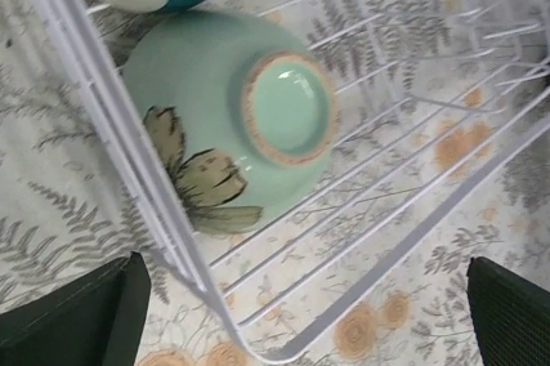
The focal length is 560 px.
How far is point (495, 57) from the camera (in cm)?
49.9
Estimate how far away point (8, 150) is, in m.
0.258
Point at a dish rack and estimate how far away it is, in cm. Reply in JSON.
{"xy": [428, 18], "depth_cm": 44.1}
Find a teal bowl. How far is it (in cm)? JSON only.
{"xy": [227, 83], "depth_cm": 24.6}
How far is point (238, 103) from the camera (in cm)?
24.2
